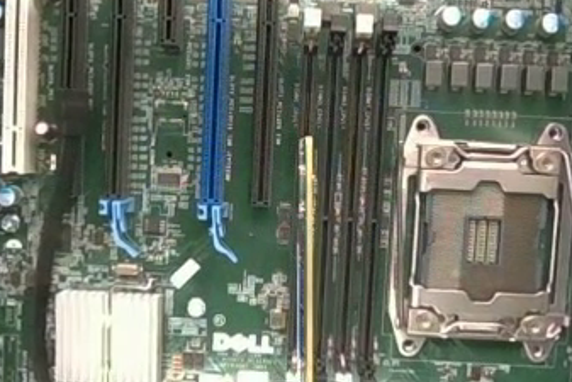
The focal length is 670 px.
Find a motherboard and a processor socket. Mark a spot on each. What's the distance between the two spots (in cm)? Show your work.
Motherboard: pixel (409, 55), depth ≈ 28.2 cm
Processor socket: pixel (482, 233), depth ≈ 28.4 cm
Gap in the image plane ≈ 8.2 cm
Depth gap = 28.4 − 28.2 = 0.2 cm
Distance = √(gap in the image plane² + depth gap²) = √(8.2² + 0.2²) = 8.2 cm
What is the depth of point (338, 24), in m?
0.27
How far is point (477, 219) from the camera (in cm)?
28.3
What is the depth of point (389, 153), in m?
0.28
